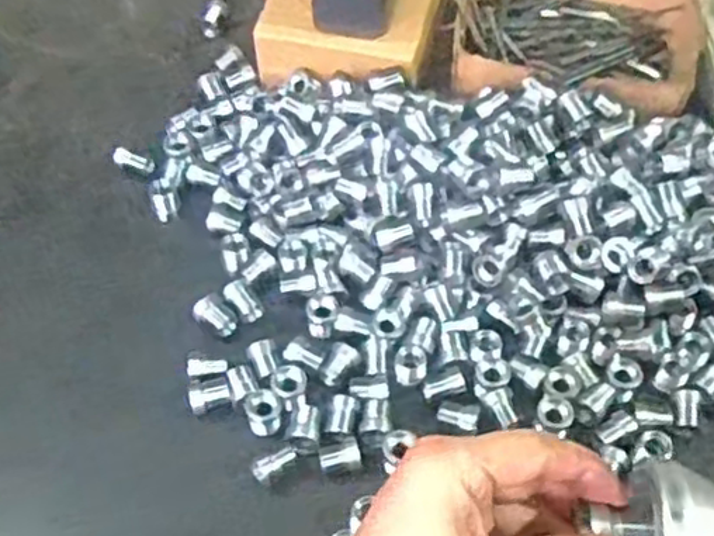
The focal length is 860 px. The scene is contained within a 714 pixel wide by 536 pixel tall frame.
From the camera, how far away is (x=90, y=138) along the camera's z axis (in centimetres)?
65.8

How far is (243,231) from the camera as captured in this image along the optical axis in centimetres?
58.0

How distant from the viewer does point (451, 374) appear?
0.508 m

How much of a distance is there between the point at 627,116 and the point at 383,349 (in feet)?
0.815

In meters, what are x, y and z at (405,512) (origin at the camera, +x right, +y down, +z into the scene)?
(0.016, 0.080, 0.274)

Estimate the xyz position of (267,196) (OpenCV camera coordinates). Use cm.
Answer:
(-6.0, -4.6, 59.3)

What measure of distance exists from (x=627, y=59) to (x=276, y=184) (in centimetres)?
28.6

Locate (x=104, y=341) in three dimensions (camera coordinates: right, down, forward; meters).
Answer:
(-0.162, 0.049, 0.554)

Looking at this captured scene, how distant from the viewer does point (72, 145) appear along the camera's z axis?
2.153 ft

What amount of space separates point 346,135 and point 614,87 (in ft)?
0.620

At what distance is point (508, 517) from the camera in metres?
0.313

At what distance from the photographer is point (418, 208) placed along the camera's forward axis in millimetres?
555

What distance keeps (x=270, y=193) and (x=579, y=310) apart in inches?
8.62

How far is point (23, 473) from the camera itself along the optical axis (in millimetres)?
485

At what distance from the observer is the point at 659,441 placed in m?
0.482

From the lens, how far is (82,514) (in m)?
0.468
